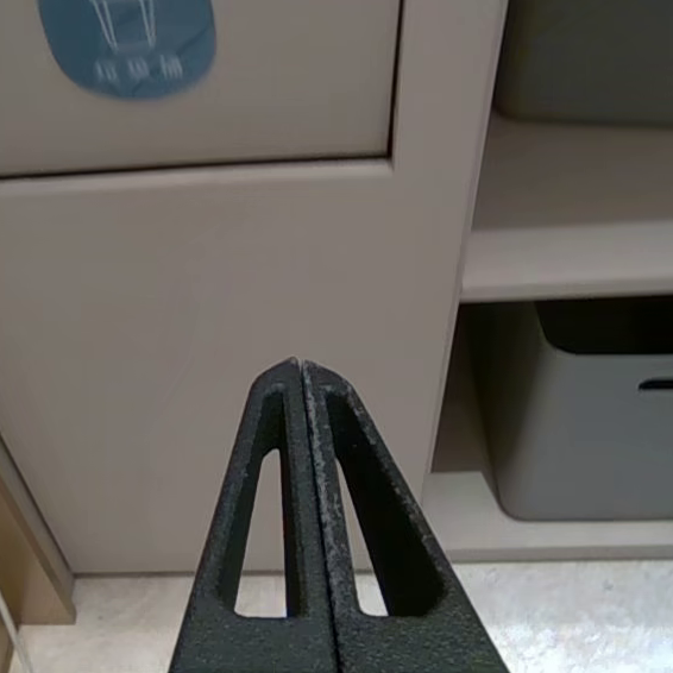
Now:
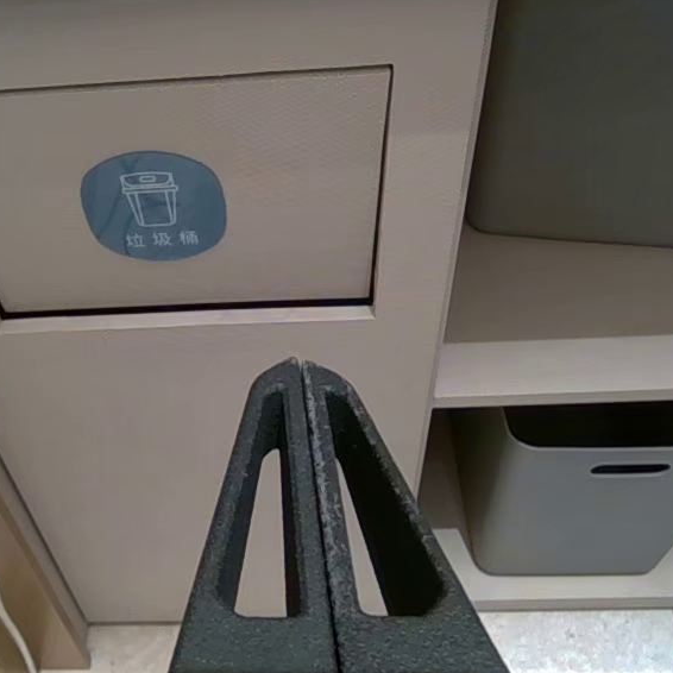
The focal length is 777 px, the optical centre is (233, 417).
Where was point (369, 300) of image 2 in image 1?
[387, 154]
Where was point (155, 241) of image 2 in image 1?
[130, 71]
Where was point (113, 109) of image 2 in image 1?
out of view
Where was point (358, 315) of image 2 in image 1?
[375, 172]
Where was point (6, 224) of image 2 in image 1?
out of view
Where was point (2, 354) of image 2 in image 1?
out of view
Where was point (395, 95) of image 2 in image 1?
out of view
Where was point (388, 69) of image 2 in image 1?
out of view
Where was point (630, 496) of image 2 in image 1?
out of view
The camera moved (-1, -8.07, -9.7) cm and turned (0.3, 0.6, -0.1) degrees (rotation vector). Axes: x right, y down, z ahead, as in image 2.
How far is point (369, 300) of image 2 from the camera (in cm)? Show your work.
Same point in image 1: (387, 154)
Lens distortion: small
Corrected for the turn = (387, 154) rotated by (-0.3, -0.6, 0.1) degrees = (379, 159)
Disparity in y = 159 - 300 = -141 px
Pixels from centre = 159 - 417 = -258 px
Depth = (focal length * move down - pixels from centre * move ahead) / disparity = (777 * (-8.07) - (-258) * (-9.7)) / (-141) = (-6270.39 - 2502.6) / (-141) = -8772.99 / (-141) = 62.2 cm
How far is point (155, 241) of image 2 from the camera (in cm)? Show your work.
Same point in image 1: (130, 71)
Lens distortion: small
Corrected for the turn = (130, 71) rotated by (-0.3, -0.6, 0.1) degrees = (123, 75)
Disparity in y = 75 - 241 = -166 px
Pixels from centre = 75 - 417 = -342 px
Depth = (focal length * move down - pixels from centre * move ahead) / disparity = (777 * (-8.07) - (-342) * (-9.7)) / (-166) = (-6270.39 - 3317.4) / (-166) = -9587.79 / (-166) = 57.8 cm
